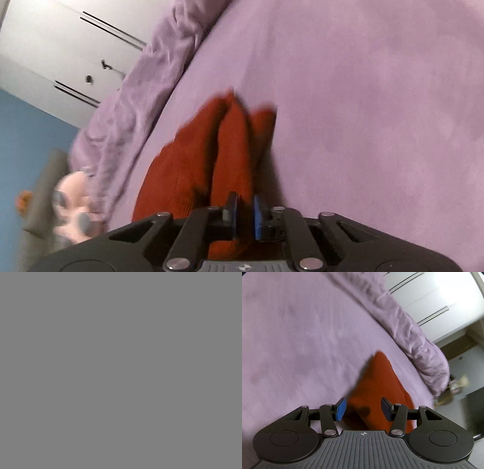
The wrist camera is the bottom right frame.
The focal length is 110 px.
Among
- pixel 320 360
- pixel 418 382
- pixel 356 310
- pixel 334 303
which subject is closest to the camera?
pixel 320 360

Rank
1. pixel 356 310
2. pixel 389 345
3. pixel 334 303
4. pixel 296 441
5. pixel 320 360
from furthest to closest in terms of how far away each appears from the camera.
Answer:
pixel 389 345
pixel 356 310
pixel 334 303
pixel 320 360
pixel 296 441

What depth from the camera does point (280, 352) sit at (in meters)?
0.163

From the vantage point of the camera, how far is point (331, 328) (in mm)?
301

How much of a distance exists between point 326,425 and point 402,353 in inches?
25.84

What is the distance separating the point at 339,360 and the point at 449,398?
2.490 meters

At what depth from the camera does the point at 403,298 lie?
1638 millimetres

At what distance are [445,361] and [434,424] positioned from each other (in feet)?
2.926

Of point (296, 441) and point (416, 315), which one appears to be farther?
point (416, 315)

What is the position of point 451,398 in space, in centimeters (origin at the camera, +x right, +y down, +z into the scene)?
(183.5, 54.9, 177.8)

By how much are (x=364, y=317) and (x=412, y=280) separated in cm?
181.8

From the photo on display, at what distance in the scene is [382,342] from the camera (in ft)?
1.665

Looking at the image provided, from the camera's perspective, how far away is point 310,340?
0.229m

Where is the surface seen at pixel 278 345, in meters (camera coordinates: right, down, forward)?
(-0.160, -0.050, 0.164)

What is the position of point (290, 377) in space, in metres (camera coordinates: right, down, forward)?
(-0.124, 0.009, 0.165)

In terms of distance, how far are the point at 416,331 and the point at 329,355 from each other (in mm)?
638

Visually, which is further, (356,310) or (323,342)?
(356,310)

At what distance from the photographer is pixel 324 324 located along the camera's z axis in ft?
0.936

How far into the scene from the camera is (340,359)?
10.93 inches

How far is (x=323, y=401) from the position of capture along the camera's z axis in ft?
0.634

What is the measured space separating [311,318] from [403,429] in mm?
310

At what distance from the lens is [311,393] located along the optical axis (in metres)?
0.182
